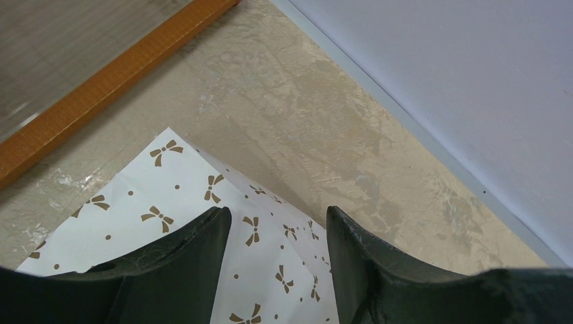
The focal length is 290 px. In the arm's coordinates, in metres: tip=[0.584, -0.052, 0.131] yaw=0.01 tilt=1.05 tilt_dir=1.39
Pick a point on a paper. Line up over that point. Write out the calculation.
Paper: pixel (275, 289)
Spot straight below the gripper: (260, 212)
Gap right in the image ≈ 0.009 m
Gap up in the image ≈ -0.045 m
Image right, in the arm's axes = (cos(yaw), sin(yaw)) = (cos(0.01), sin(0.01)) = (1.000, 0.010)
Image up, in the arm's axes = (-sin(yaw), cos(yaw)) = (-0.010, 1.000)
Move = gap right × image right + gap up × image up = 0.009 × (1.000, 0.010) + (-0.045) × (-0.010, 1.000) = (0.009, -0.045) m
Goal = tip + move = (0.584, -0.052) + (0.009, -0.045) = (0.593, -0.097) m
Length of the move = √(0.009² + (-0.045)²) = 0.046 m
Lined up before moving (within 0.02 m)? 0.046 ≥ 0.02, so no
